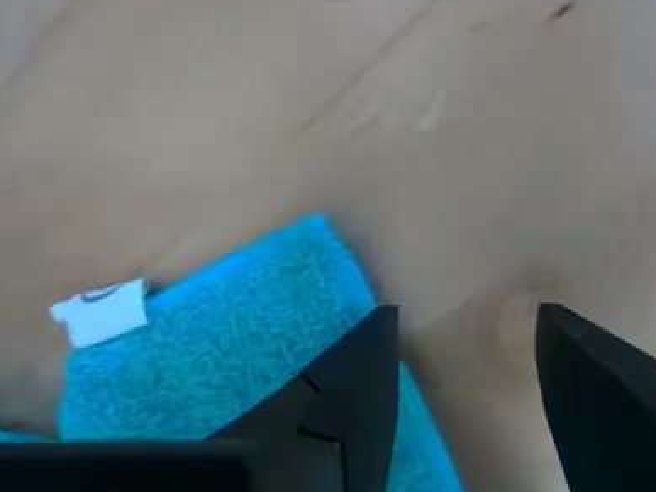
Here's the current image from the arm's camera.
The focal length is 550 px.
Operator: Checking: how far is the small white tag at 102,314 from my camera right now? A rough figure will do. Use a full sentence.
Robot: The distance between the lens and the small white tag at 102,314 is 5 in.
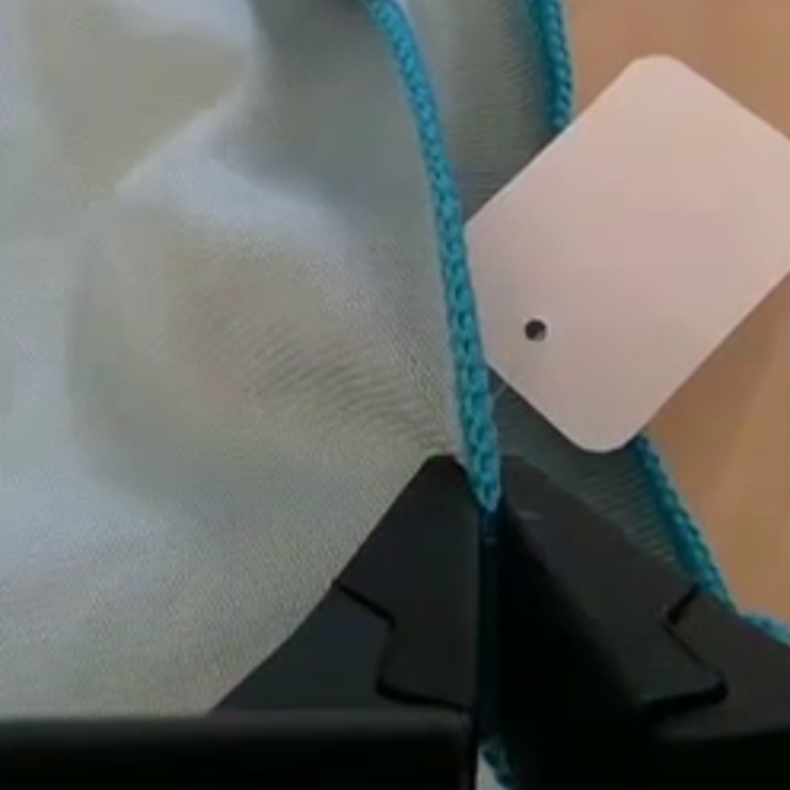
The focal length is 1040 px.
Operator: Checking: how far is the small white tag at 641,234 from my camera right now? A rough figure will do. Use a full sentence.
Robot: The distance between the lens and the small white tag at 641,234 is 6 in.
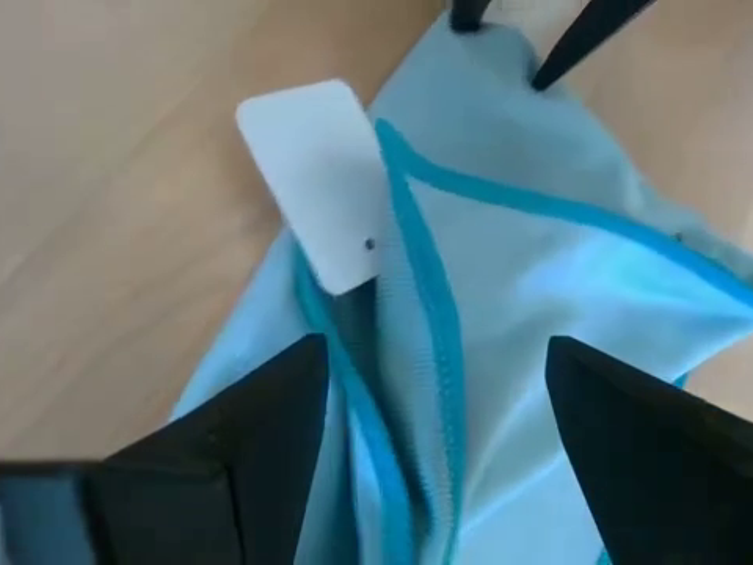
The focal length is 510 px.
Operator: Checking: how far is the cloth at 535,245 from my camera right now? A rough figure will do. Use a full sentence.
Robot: The distance between the lens and the cloth at 535,245 is 6 in.
